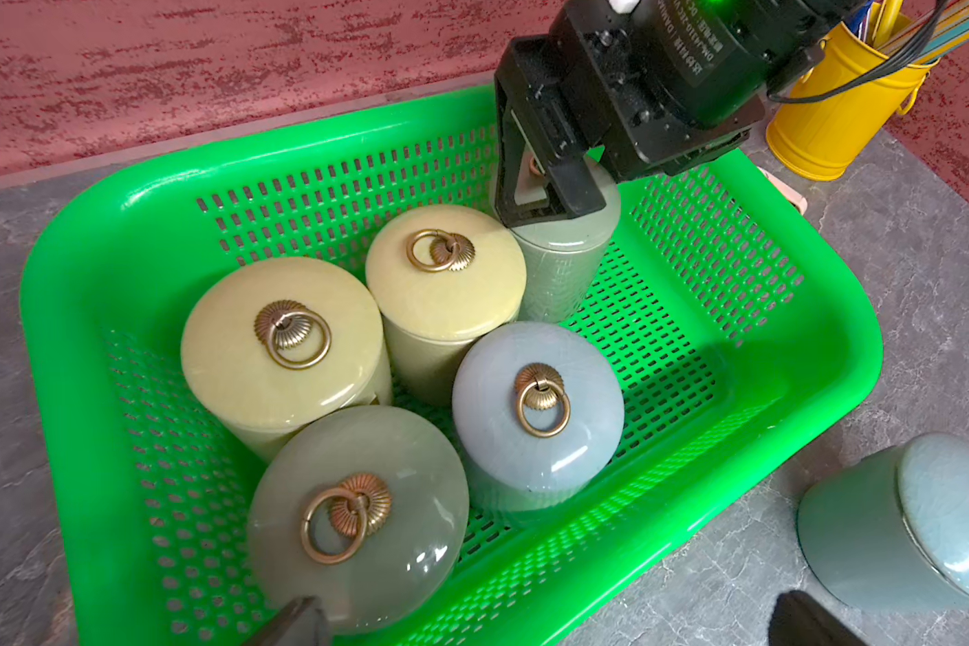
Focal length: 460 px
Say whether the arm needs to shift left or right to align with the cream tea canister at pixel (443,294).
Left, as far as I can tell.
Forward distance along the gripper's axis, fingertips to the pale blue tea canister at pixel (501,444)? Roughly is fine.
Approx. 10cm.
Could you work out how far sideways the hand must move to line up with the olive tea canister at pixel (393,459)? Roughly is fine.
6cm to the left, roughly.
The pale blue tea canister at pixel (501,444), left or right of the fingertips, and how much? Roughly is fine.
Roughly 2cm to the left for the pale blue tea canister at pixel (501,444).
